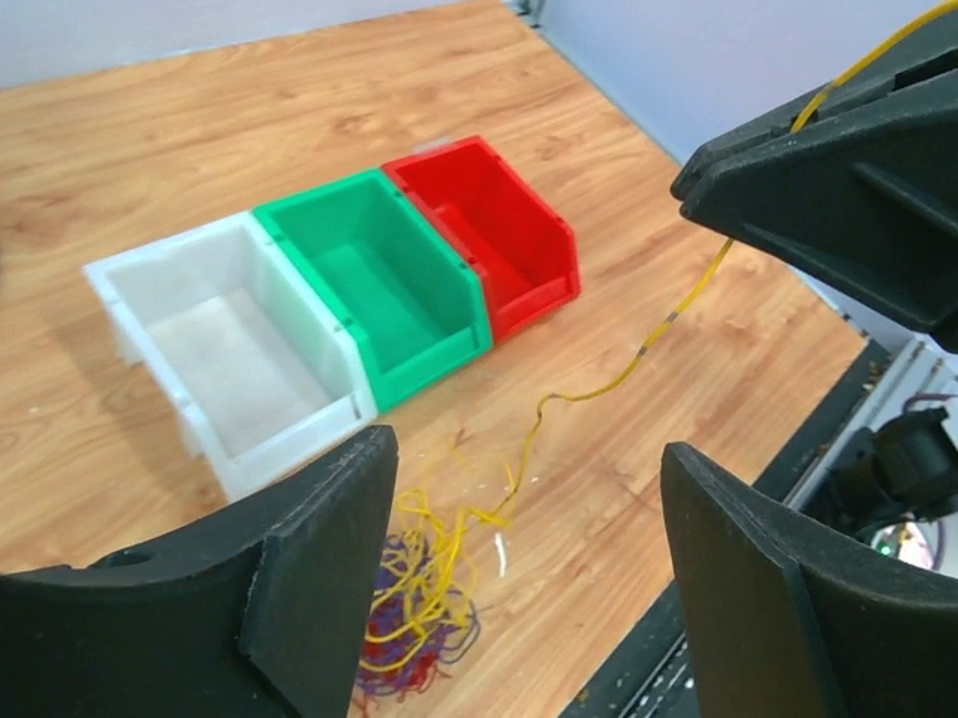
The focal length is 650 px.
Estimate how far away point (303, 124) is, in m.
0.665
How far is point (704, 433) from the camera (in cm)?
63.1
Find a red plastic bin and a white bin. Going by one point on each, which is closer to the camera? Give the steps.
Red plastic bin: at (506, 232), depth ≈ 64.8 cm
White bin: at (229, 328), depth ≈ 52.0 cm
Comparison: 52.0 < 64.8
Closer: white bin
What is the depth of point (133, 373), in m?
0.476
